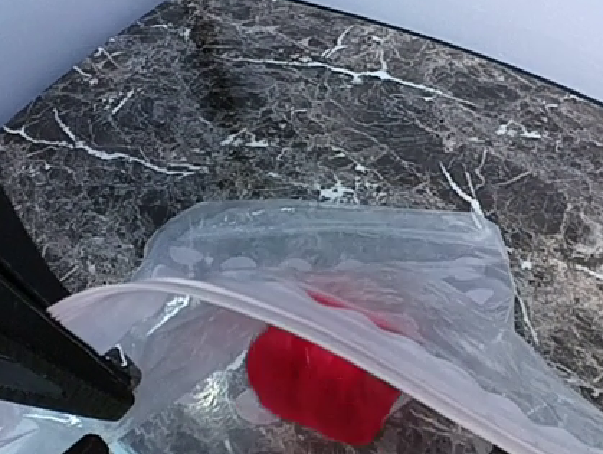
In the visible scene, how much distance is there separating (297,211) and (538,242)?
0.19 meters

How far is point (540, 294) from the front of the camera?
32.3 centimetres

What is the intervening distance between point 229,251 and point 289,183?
0.08 meters

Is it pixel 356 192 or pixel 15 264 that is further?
pixel 356 192

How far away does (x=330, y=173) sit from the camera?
1.335 ft

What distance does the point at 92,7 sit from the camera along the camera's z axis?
593mm

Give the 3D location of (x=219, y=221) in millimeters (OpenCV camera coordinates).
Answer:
(-64, -4, 384)

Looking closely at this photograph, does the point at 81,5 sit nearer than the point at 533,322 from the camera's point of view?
No

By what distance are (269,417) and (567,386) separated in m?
0.20

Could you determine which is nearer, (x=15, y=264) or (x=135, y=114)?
(x=15, y=264)

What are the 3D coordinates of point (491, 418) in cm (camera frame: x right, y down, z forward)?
(3.6, 3.6, 8.3)

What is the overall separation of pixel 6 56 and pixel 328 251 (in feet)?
1.56

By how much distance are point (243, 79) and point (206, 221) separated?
0.606 ft

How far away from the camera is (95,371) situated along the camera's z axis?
0.318 ft

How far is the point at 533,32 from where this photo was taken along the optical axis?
45.4 centimetres

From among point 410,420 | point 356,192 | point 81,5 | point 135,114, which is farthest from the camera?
point 81,5

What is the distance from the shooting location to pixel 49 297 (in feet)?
0.31

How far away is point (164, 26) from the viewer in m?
0.58

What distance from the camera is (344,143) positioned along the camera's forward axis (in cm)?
42.6

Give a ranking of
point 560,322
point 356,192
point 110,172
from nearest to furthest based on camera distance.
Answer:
point 560,322 → point 356,192 → point 110,172

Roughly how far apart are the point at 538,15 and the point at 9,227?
20.05 inches

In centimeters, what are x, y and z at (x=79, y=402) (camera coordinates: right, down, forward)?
(-5.0, 4.0, 9.9)

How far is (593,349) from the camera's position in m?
0.29
